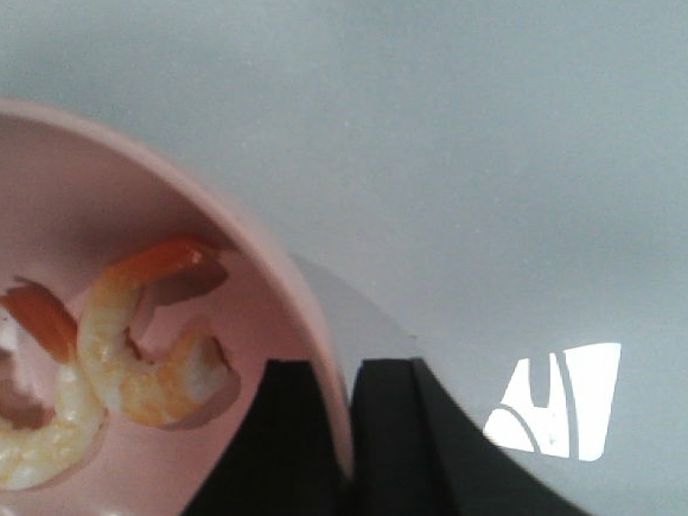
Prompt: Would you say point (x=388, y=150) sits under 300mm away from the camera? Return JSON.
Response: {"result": true}

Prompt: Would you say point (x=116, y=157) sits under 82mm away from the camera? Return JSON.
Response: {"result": false}

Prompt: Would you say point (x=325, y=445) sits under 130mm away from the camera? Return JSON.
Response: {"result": true}

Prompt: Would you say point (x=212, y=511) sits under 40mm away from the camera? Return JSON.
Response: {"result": false}

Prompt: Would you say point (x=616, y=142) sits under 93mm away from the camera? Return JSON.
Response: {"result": false}

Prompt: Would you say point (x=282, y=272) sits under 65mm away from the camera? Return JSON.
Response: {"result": false}

